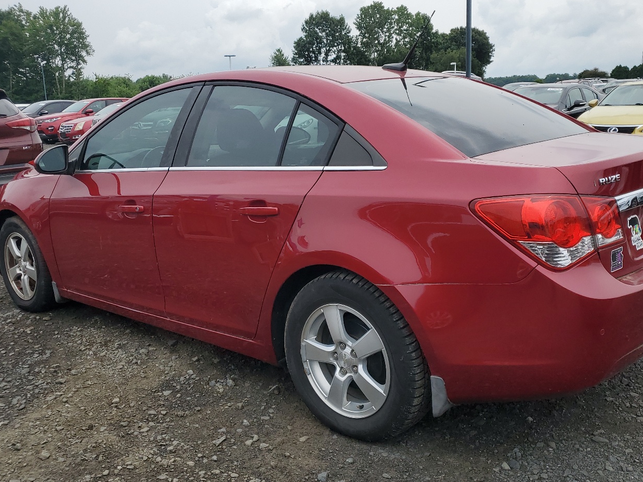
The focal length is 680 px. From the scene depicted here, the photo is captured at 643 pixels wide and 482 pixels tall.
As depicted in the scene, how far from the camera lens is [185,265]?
335 centimetres

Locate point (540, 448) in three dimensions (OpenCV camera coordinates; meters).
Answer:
(0.89, 0.84, 2.74)

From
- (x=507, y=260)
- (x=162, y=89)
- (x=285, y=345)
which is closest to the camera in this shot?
(x=507, y=260)

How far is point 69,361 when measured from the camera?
3.88 metres

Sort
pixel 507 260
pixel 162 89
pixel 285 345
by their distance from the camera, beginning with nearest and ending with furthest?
pixel 507 260, pixel 285 345, pixel 162 89

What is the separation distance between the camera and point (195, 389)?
3440mm

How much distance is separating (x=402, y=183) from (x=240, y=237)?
2.80ft

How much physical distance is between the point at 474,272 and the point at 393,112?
0.81 meters

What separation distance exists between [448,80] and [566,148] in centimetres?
99

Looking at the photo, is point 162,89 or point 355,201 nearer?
point 355,201

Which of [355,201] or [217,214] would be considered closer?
[355,201]

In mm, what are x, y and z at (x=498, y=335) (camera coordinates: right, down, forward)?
(617, 329, 2355)

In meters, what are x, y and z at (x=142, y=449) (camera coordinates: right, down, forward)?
(-0.76, 0.89, 2.90)

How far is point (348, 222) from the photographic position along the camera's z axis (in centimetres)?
264

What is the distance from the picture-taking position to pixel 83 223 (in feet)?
13.0

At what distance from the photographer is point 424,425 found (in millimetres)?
2954

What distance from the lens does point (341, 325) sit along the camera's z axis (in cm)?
275

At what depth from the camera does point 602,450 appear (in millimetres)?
2693

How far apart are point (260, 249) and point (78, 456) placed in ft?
3.78

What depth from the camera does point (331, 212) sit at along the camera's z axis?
2697 millimetres

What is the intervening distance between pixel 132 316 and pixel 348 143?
182 centimetres

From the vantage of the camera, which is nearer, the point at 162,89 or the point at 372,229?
the point at 372,229

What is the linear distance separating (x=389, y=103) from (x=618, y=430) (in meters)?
1.69
